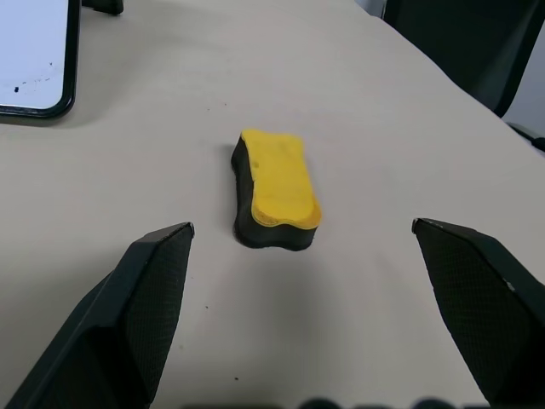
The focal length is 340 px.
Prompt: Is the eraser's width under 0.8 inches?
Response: Nope

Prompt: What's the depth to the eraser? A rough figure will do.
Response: 6 inches

